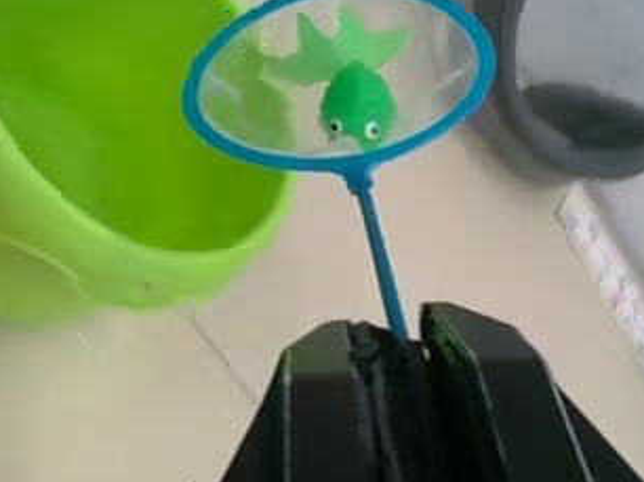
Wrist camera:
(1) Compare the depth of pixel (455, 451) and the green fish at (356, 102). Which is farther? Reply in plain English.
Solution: The green fish at (356, 102), I'd say.
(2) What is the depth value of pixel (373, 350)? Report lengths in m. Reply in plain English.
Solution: Looks like 0.081 m.
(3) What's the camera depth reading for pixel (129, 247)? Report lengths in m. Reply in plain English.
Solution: I'd estimate 0.213 m.
